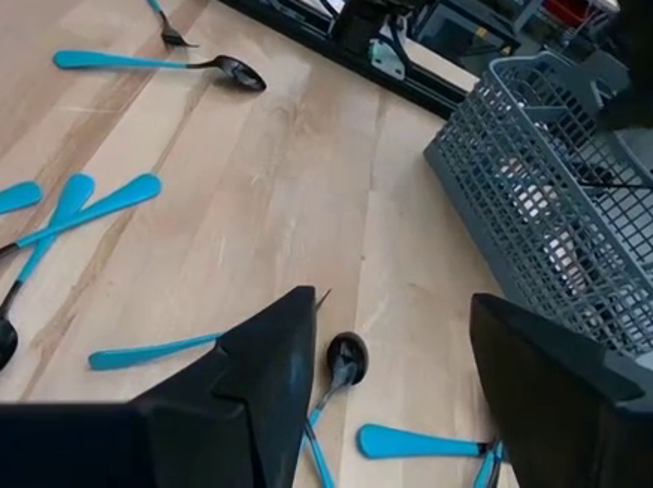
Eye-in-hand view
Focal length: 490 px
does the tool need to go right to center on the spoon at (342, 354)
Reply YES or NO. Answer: NO
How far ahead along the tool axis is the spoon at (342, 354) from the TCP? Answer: 202 millimetres
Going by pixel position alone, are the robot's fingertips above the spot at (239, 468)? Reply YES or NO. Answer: YES
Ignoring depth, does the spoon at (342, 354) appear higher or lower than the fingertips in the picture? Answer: lower
